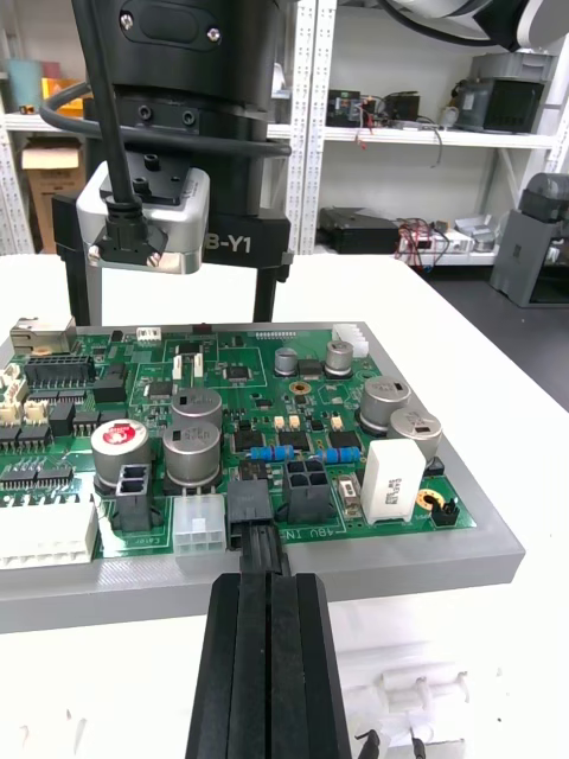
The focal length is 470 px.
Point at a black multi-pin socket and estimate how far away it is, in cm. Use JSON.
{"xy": [306, 486], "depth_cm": 13.4}
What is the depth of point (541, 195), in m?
2.18
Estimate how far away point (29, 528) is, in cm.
12.1
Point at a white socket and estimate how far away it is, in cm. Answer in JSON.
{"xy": [198, 522], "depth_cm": 12.8}
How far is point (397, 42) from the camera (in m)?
2.45
